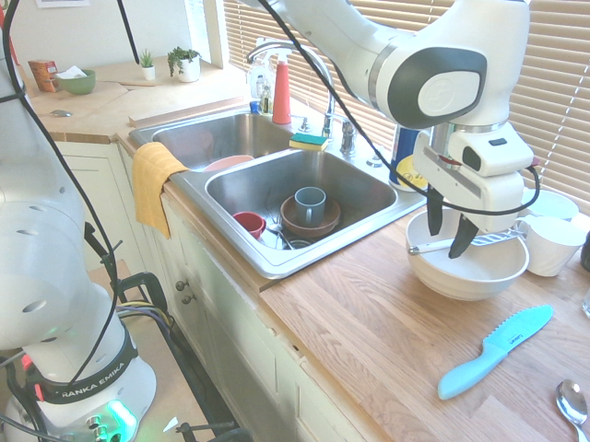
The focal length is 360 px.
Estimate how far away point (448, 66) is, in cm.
35.4
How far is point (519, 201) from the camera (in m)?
0.43
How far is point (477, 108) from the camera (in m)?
0.41
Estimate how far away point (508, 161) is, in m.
0.41
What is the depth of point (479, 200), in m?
0.45
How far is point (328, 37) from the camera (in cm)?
43.0
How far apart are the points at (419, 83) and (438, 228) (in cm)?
31.2
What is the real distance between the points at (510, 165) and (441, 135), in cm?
8.9
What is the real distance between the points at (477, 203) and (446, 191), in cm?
6.5
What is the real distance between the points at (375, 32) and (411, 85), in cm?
11.5
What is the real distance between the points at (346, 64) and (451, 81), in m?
0.14
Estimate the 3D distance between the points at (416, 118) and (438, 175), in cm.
17.3
